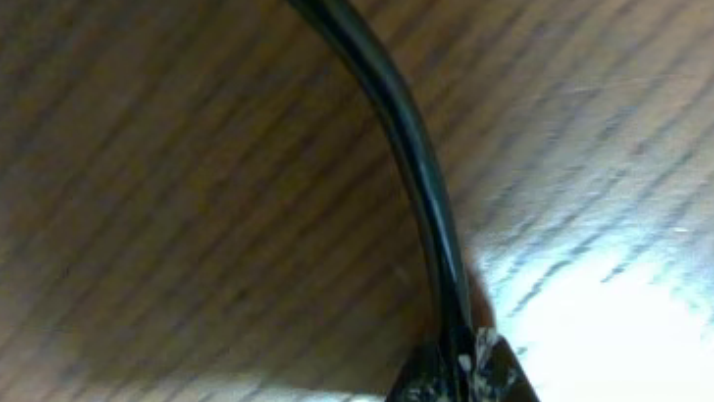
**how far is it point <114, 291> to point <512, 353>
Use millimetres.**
56 millimetres

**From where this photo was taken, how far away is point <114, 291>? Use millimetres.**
95 millimetres

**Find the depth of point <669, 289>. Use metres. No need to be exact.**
0.09 metres

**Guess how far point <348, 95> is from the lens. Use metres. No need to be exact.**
0.08 metres

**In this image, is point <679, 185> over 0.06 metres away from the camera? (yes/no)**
Yes

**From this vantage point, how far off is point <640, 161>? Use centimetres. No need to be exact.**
9 centimetres

